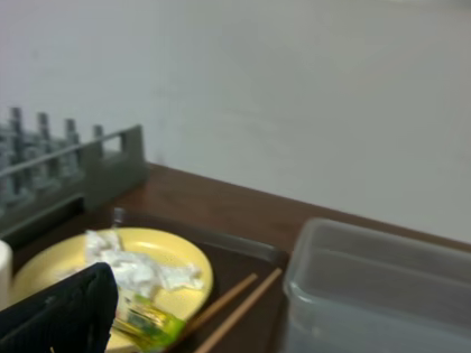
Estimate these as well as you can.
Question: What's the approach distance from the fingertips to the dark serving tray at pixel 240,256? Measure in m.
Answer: 0.305 m.

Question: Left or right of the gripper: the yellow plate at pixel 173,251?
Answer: Left.

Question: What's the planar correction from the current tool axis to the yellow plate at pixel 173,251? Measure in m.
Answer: 0.142 m left, 0.204 m down.

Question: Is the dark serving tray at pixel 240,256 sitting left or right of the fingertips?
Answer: Left.

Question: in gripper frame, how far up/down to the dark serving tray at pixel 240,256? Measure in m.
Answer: 0.231 m down.

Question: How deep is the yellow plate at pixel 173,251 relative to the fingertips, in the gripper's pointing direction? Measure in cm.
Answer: 27.8 cm.

